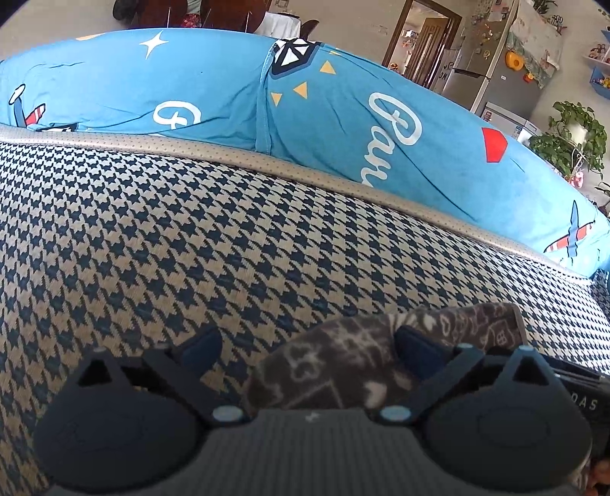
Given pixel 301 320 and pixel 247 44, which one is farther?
pixel 247 44

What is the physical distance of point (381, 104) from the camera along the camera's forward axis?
12.79 inches

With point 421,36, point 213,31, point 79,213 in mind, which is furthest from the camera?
point 421,36

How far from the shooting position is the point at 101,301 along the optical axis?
163 mm

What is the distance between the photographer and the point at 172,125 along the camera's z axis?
1.051 ft

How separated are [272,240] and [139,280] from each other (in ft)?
0.392

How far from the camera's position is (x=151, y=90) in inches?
11.61

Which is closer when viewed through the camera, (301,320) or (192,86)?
(301,320)

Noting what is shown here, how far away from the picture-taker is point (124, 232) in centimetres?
21.0

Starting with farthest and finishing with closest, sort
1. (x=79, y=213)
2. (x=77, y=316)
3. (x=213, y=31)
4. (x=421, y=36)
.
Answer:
1. (x=421, y=36)
2. (x=213, y=31)
3. (x=79, y=213)
4. (x=77, y=316)

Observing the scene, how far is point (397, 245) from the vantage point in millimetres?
299

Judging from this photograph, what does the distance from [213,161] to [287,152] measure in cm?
9.6

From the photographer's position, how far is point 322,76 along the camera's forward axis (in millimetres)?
309

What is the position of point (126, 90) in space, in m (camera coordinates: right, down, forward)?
(-0.267, -0.251, 0.289)

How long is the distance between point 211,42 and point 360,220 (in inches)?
12.37

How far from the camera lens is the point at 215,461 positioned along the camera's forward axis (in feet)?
0.144

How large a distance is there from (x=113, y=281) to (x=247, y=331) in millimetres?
112

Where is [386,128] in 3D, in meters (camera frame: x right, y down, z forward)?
(0.100, -0.178, 0.337)

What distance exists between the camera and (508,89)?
1.507 metres

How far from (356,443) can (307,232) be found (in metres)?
0.232

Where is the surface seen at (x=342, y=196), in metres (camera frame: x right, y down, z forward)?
(0.039, -0.083, 0.345)

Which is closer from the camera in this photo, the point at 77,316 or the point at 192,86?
the point at 77,316

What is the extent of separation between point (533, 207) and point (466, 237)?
0.593 ft
